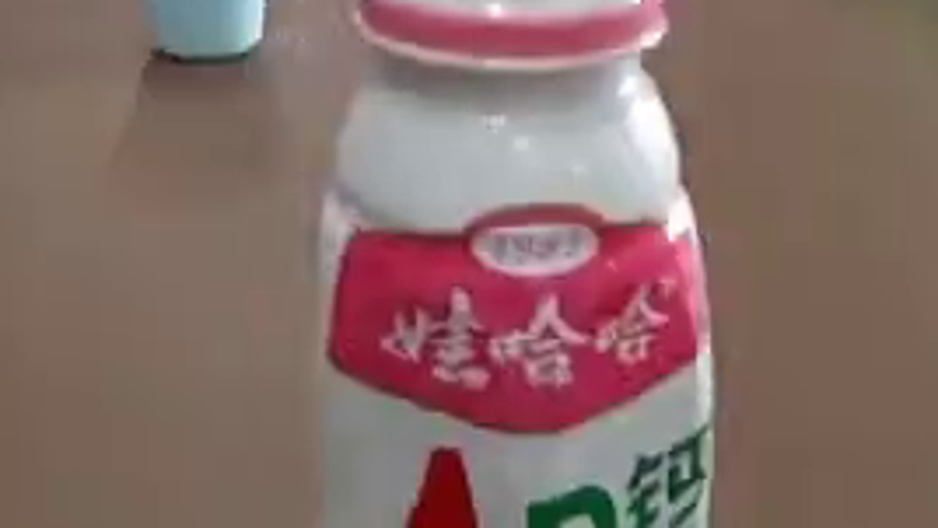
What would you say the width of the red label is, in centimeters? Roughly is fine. 3
